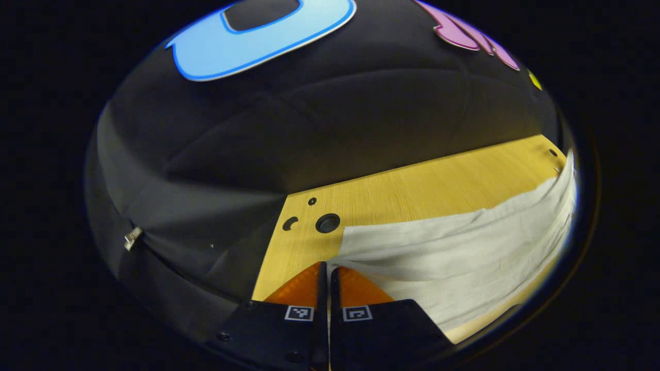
Operator: How far would I have to move to get from the surface at [428, 104] to the surface at [249, 261] in a straight line, in inches?
Robot: 28.4 inches
Operator: camera to the surface at [409, 234] distance pls
(in inches)
Robot: 9.7 inches
Operator: What distance separates the surface at [371, 211] from the camera, in inches?
Robot: 12.9 inches
Operator: Say the depth of the surface at [249, 261]. (in inches)
Robot: 19.4 inches
